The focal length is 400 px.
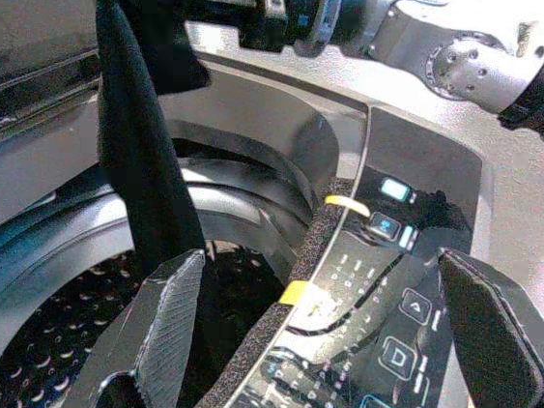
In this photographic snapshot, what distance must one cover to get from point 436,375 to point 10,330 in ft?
1.341

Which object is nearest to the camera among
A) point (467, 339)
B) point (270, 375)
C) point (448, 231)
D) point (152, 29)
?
point (467, 339)

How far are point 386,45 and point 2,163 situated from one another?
0.305m

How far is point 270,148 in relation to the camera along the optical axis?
0.391m

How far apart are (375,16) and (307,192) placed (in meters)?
0.170

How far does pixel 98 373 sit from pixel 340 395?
0.131 m

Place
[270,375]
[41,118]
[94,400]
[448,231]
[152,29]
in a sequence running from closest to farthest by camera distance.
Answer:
[94,400] → [270,375] → [152,29] → [448,231] → [41,118]

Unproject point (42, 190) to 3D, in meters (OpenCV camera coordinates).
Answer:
(-0.212, -0.012, 0.354)

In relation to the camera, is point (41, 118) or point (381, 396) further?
point (41, 118)

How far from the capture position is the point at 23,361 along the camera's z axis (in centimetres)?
42.9

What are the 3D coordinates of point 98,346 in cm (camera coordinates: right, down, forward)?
(-3.2, 2.7, 7.1)

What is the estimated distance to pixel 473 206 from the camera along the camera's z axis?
282 mm

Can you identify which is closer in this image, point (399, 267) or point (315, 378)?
point (315, 378)

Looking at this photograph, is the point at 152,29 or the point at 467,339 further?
the point at 152,29

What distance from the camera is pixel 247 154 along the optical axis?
410mm

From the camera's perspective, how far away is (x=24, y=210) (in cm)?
35.0

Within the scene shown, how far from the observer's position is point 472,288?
0.088 meters

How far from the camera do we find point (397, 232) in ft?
0.799

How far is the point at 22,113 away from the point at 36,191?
0.070m

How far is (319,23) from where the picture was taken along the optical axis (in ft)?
0.708

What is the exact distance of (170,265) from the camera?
9.5 centimetres

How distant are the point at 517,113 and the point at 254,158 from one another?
0.238 m

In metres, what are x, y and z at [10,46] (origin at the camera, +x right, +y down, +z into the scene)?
(-0.220, -0.132, 0.324)
